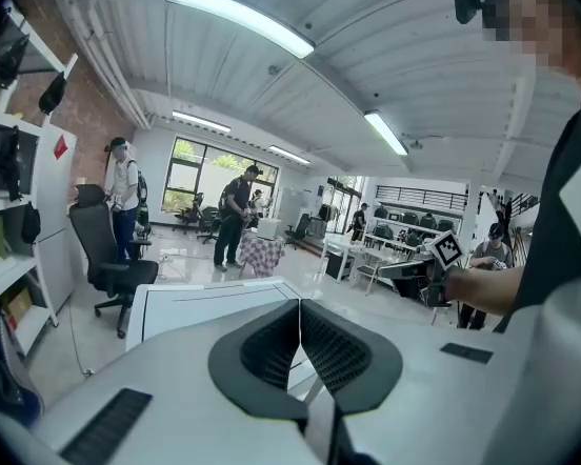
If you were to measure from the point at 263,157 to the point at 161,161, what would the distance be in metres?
3.127

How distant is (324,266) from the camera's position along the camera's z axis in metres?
3.717

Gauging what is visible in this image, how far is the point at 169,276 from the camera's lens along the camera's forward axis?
6.350 feet

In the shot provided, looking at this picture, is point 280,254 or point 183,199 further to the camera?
point 183,199

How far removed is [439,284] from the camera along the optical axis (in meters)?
0.241

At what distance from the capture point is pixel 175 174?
12.711 ft

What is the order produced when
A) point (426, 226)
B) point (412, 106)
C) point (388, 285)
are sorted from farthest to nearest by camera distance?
point (388, 285) → point (426, 226) → point (412, 106)

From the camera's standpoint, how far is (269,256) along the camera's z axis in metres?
2.232

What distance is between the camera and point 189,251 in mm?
2863

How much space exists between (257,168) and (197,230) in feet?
9.857

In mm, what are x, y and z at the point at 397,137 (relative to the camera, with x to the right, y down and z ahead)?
(1511, -1340, 1764)

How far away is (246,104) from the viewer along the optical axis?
232.4cm

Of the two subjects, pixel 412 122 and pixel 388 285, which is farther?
pixel 388 285

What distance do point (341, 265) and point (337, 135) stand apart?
2.646m

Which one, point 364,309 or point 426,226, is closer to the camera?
point 364,309

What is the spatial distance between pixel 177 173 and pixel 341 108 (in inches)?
177.20

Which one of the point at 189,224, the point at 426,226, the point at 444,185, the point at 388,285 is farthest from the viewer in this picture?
the point at 444,185

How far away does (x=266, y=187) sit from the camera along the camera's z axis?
5.608 metres

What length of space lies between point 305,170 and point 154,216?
16.996 feet

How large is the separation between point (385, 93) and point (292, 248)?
164.22 inches

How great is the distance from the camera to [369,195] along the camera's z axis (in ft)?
17.334

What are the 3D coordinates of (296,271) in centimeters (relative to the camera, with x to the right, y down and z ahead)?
(11.4, 80.3, 319.0)

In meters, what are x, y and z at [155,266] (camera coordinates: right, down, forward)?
(-1.316, 0.349, 1.291)
